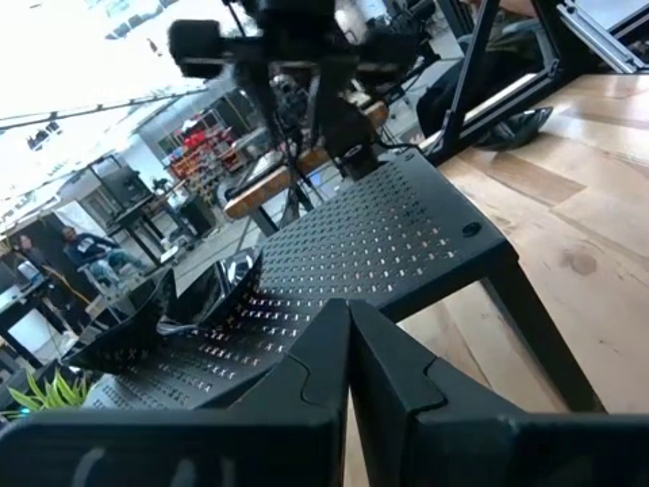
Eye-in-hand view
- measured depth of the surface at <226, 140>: 447 cm
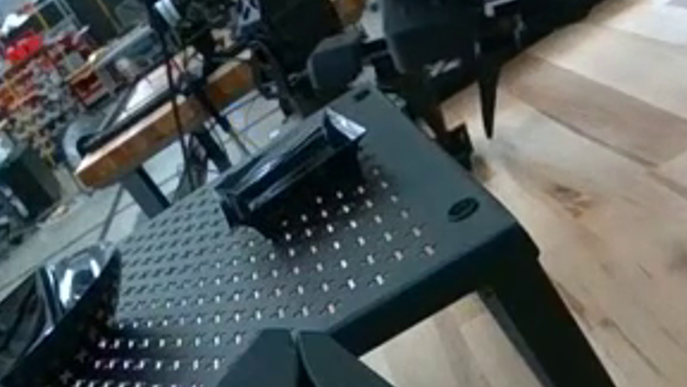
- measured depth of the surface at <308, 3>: 70 cm
